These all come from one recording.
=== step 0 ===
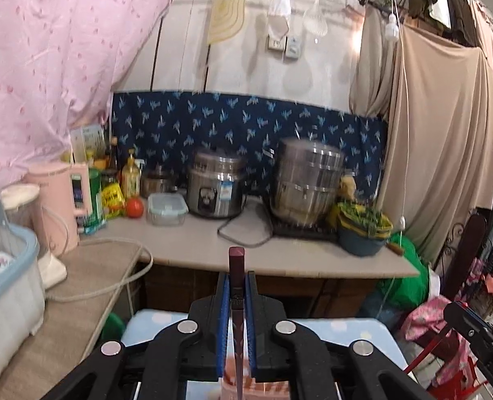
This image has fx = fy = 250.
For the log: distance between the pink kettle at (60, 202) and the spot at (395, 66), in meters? ~1.551 meters
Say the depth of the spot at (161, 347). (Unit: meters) I'd estimate 0.062 meters.
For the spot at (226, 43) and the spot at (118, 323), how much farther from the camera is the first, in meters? The spot at (226, 43) sits 0.470 meters further back.
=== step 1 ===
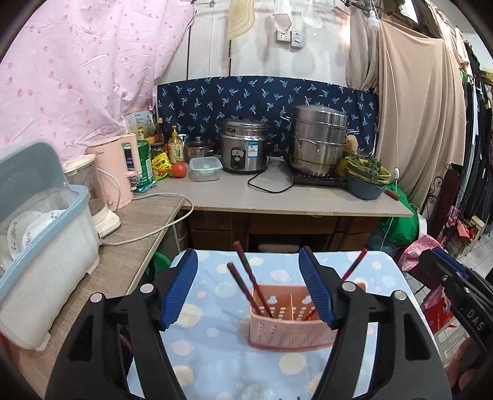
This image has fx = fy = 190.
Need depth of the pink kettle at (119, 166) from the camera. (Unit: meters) 0.534 meters.
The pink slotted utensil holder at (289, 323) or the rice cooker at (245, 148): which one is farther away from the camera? The rice cooker is more distant.
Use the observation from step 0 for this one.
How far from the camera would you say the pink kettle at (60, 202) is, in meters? It's roughly 0.542 meters from the lens.
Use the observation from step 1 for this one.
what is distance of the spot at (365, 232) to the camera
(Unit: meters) I'd say 0.876 meters.
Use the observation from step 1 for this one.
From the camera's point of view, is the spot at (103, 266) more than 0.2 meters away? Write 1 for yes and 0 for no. 1
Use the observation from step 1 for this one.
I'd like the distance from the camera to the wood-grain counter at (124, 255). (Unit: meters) Maybe 0.386 meters.
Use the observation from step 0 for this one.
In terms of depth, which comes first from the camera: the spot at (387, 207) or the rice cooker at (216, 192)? It looks like the rice cooker at (216, 192) is nearer.
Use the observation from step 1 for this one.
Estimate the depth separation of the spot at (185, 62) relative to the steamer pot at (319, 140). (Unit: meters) About 0.213 meters further away.
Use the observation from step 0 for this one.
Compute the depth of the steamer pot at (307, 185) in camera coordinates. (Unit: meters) It's 0.904 meters away.
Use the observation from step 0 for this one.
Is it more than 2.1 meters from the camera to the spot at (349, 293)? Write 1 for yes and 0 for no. 0
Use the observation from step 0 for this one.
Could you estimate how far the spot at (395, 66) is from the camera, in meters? The depth is 1.017 meters.
